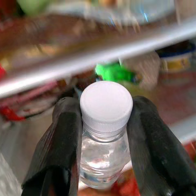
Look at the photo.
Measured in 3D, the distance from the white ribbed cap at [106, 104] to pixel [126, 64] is 14.7 inches.
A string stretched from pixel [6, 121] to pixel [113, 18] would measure 14.4 inches.
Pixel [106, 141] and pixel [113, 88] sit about 1.2 inches from each other.
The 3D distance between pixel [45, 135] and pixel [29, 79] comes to 3.4 inches.
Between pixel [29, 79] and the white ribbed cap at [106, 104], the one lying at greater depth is pixel [29, 79].
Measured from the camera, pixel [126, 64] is 17.4 inches away.
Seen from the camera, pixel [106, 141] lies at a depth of 3.9 inches.
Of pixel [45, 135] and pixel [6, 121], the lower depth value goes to pixel [45, 135].
